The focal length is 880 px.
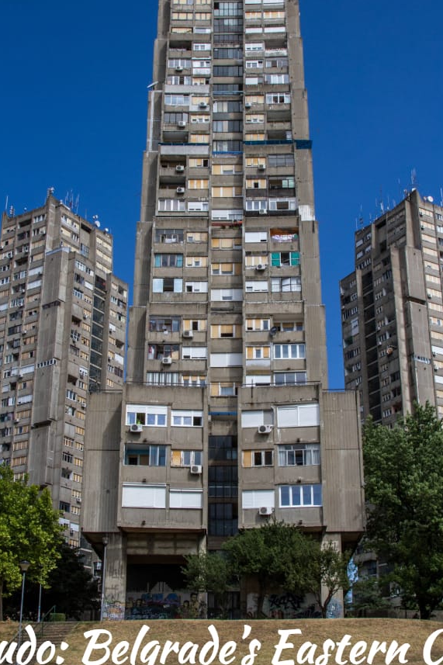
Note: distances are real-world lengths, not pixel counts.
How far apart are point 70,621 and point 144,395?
59.1 feet

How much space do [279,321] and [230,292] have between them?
18.3 feet

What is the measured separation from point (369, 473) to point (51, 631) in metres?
26.2

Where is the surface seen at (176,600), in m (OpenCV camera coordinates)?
(-3.26, 19.40, 64.26)

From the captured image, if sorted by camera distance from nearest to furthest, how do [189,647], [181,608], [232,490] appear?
[189,647]
[181,608]
[232,490]

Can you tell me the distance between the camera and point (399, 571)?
56.9 meters

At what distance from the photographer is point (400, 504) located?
60935mm

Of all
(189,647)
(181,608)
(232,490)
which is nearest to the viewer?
(189,647)

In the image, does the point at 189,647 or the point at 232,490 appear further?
the point at 232,490

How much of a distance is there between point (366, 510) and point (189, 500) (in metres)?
13.1

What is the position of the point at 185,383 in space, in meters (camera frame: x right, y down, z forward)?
(-2.93, 4.21, 72.46)

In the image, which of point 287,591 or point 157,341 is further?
point 157,341

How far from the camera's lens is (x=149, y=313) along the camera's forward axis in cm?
7369

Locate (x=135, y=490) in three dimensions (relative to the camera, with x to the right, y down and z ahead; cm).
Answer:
(-589, 1083, 6054)

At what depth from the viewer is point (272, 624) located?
46531 mm

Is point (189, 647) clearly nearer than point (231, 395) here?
Yes

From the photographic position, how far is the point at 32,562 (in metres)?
60.7

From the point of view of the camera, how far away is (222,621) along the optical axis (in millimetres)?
47569

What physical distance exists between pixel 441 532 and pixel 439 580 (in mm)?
2920

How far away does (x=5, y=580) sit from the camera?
60.1 m

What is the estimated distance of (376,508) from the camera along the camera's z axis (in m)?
63.5

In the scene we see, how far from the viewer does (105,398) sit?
6529cm

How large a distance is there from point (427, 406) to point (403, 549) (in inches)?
603
